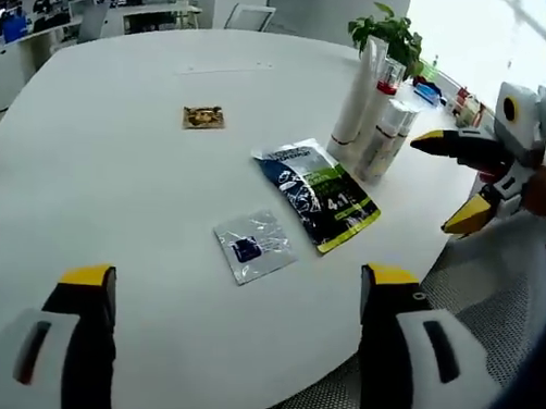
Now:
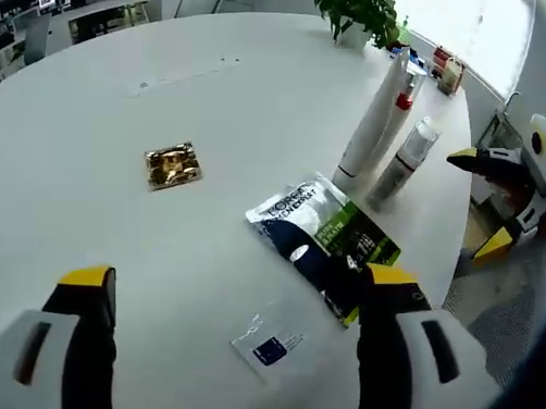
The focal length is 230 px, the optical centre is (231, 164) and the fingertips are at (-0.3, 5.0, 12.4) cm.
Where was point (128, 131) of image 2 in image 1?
[173, 93]
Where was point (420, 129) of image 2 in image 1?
[395, 104]
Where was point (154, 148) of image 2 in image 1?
[192, 106]
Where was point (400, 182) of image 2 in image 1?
[381, 150]
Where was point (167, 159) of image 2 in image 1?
[200, 113]
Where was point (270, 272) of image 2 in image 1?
[262, 193]
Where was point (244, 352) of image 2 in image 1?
[227, 252]
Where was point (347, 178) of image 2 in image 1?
[338, 147]
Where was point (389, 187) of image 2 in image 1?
[371, 154]
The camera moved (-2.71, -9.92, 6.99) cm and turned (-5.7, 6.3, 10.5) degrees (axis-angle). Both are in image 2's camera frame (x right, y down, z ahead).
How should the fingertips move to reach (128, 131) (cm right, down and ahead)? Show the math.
Same point in image 1: (173, 93)
Lens distortion: small
With the camera's turn undone = (173, 93) rotated by (5.7, -6.3, -10.5) degrees = (127, 79)
Parallax in y = 79 - 131 = -52 px
Pixels from centre = 79 - 164 = -85 px
Depth = (focal length * move down - pixels from centre * move ahead) / parallax = (230 * (-9.92) - (-85) * 6.99) / (-52) = (-2281.6 - (-594.15)) / (-52) = -1687.45 / (-52) = 32.5 cm
Right of the camera: about -15.8 cm
Down from the camera: about -5.2 cm
Offset = (right, down, depth) - fingertips = (-15.8, -5.2, 32.5) - (-0.3, 5.0, 12.4) = (-15.5, -10.2, 20.1) cm
Between the fingers? no
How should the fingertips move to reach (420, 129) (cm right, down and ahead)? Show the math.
Same point in image 1: (395, 104)
Lens distortion: too large to triangulate
Estimated depth: about 17.0 cm
Right of the camera: about 18.8 cm
Down from the camera: about -3.5 cm
Offset = (right, down, depth) - fingertips = (18.8, -3.5, 17.0) - (-0.3, 5.0, 12.4) = (19.1, -8.5, 4.6) cm
Between the fingers? no
